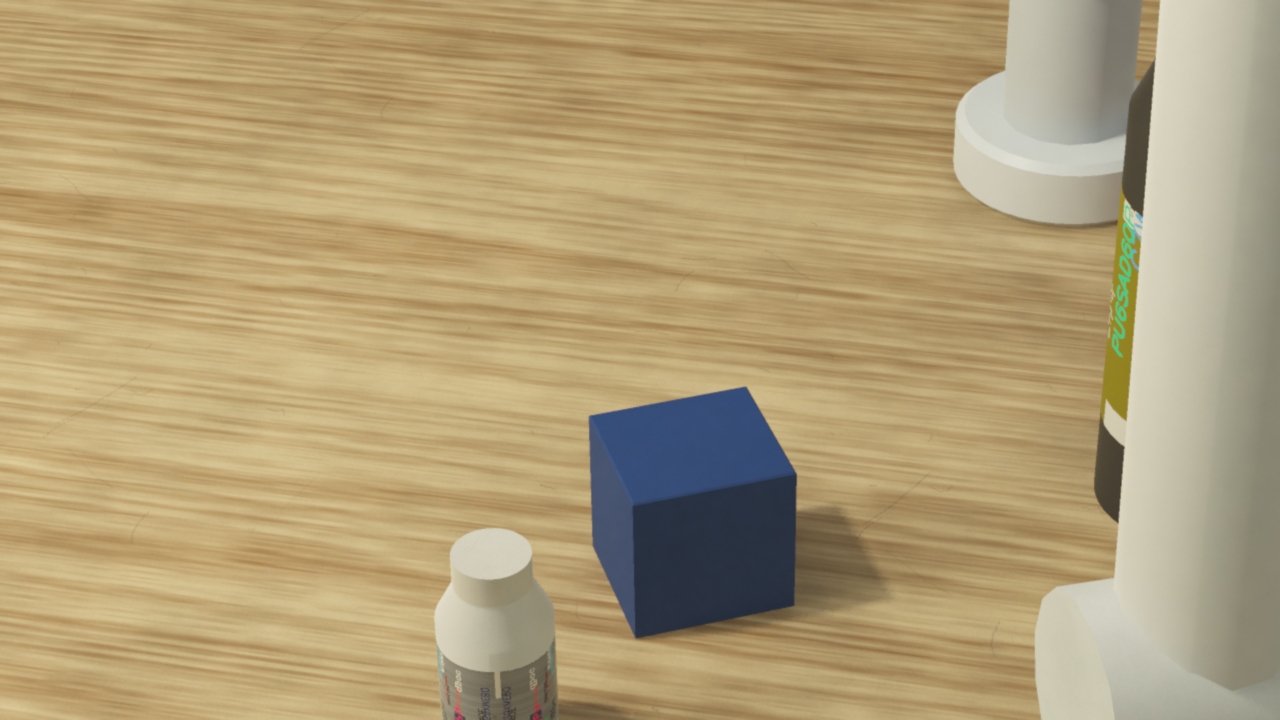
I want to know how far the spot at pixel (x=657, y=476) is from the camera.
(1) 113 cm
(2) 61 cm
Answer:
(1)
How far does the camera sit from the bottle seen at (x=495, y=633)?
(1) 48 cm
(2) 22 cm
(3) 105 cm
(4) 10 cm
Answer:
(3)
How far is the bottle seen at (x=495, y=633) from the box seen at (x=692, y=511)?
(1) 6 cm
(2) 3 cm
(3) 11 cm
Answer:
(3)
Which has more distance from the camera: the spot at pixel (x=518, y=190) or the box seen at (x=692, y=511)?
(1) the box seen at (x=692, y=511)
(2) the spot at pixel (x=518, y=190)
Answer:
(2)
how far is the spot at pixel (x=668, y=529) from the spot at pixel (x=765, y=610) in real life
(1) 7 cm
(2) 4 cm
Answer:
(1)
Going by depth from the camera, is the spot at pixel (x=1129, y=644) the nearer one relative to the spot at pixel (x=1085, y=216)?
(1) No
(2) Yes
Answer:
(2)
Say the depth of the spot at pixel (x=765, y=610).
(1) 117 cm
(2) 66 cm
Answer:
(1)
